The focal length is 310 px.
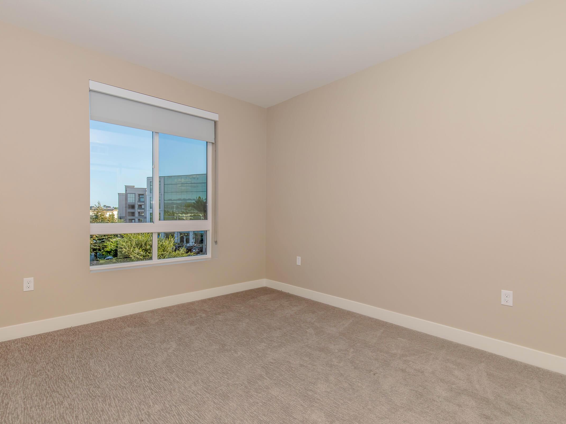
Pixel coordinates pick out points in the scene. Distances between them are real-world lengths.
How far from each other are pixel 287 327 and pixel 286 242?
1.48 meters

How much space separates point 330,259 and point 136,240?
2204 mm

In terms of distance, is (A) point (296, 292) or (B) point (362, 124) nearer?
(B) point (362, 124)

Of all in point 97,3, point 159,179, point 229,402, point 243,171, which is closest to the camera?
point 229,402

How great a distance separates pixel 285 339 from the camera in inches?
102

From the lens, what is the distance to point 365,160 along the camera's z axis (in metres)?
3.29

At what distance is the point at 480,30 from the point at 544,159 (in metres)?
1.15

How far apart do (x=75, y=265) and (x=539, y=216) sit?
3.85 m

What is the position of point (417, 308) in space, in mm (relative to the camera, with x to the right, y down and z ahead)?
(1246, 897, 2898)

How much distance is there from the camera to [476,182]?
255 centimetres

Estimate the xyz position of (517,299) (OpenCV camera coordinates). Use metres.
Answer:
(1.75, 0.65, 2.36)

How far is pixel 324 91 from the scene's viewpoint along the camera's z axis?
370 centimetres

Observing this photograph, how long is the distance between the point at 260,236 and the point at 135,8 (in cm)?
299

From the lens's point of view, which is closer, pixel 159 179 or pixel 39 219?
pixel 39 219

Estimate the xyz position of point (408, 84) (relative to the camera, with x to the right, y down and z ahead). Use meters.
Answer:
(1.19, -1.21, 2.96)

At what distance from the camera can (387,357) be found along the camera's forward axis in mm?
2302

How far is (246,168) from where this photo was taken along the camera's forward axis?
4.23 m

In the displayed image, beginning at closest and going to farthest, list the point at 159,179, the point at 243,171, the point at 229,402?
the point at 229,402 < the point at 159,179 < the point at 243,171

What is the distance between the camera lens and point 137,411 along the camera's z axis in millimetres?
1598

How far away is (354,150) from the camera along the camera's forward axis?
339 centimetres

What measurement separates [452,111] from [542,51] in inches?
25.4

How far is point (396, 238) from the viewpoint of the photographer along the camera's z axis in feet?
10.0

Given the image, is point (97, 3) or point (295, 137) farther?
point (295, 137)
